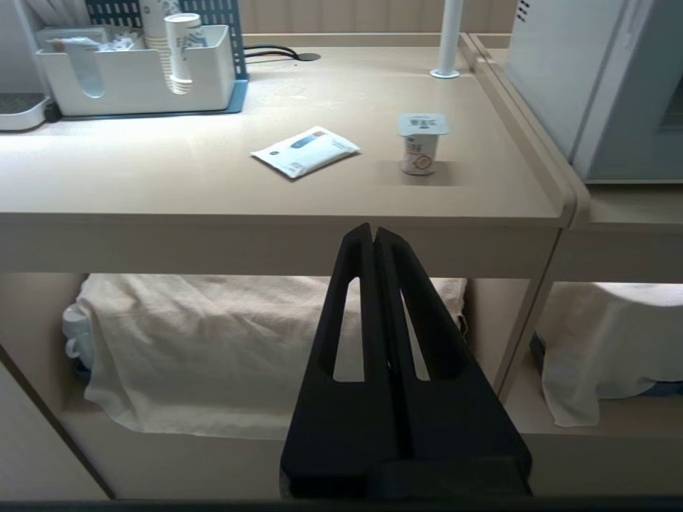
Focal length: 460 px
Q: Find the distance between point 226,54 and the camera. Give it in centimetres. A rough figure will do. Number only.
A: 78
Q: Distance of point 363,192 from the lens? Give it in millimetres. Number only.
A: 572
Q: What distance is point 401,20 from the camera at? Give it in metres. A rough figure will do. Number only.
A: 1.04
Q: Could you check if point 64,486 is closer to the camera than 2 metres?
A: yep
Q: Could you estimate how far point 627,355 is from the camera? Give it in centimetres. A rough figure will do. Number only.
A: 83
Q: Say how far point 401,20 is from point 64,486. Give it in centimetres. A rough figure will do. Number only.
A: 130
